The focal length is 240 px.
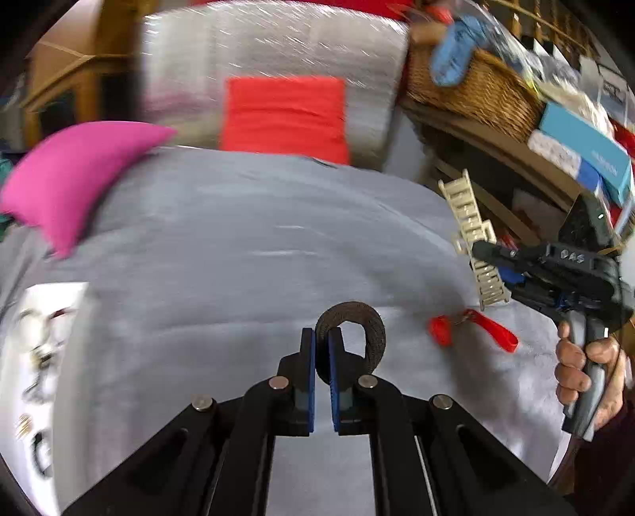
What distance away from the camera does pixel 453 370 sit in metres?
0.233

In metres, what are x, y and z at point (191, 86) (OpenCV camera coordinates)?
(-0.451, -0.668, 0.595)

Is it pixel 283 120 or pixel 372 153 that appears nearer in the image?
pixel 283 120

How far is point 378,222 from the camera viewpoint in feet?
1.407

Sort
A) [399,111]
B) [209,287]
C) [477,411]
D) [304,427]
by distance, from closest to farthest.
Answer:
1. [304,427]
2. [477,411]
3. [209,287]
4. [399,111]

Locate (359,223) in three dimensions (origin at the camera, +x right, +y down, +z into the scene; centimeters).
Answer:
(7.5, -8.6, 41.9)

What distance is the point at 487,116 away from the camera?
41.9cm

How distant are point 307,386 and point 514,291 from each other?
25.2cm

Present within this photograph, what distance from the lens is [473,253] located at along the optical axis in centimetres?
19.5

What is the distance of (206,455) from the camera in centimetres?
4.5

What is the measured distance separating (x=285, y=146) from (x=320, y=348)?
0.669 metres

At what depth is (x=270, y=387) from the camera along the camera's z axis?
0.071 meters

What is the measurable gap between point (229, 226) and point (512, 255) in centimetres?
38.7

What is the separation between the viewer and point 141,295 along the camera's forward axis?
0.256 m

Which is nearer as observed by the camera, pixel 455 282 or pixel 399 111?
pixel 455 282

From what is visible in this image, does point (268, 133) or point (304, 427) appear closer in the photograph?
point (304, 427)

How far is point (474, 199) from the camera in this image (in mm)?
188

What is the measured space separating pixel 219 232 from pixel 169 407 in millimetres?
270

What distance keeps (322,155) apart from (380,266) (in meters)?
0.482

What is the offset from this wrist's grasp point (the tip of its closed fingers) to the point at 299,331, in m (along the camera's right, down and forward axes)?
(-0.019, 0.027, 0.121)

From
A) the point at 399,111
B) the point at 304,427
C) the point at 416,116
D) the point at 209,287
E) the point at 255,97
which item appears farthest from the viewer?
the point at 399,111

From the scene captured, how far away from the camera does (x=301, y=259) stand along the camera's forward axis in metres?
0.332

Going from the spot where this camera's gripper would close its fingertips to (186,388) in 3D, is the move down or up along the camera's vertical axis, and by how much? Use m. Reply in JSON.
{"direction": "down", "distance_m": 0.076}

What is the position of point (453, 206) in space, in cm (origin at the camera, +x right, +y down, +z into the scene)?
(12.9, -6.2, 19.9)

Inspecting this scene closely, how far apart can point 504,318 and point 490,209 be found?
553 millimetres

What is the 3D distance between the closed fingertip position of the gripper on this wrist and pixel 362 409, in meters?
0.067

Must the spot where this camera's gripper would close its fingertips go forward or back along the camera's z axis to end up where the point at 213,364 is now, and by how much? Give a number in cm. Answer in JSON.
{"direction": "forward", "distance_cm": 8.2}
